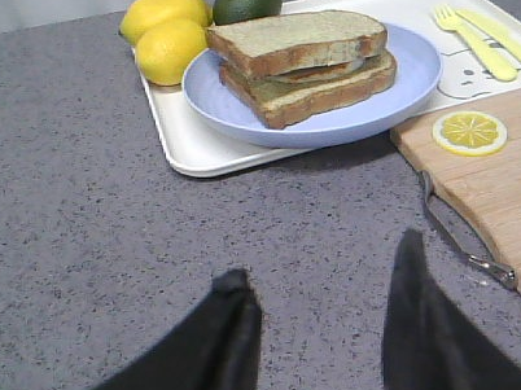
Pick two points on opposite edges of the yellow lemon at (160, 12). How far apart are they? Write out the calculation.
True size ≈ 8.3 cm
Edges: (121, 23), (205, 1)
Size in the image = √((205 - 121)² + (23 - 1)²) = 87 px
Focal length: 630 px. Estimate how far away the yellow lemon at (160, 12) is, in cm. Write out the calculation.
Depth = focal length · true size / size in the image = 630 · 8.3 / 87 = 60.1 cm
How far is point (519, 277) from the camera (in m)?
0.384
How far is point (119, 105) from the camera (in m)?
0.584
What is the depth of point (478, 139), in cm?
48.5
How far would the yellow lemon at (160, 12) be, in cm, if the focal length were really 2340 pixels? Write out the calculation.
Depth = focal length · true size / size in the image = 2340 · 8.3 / 87 = 223.2 cm
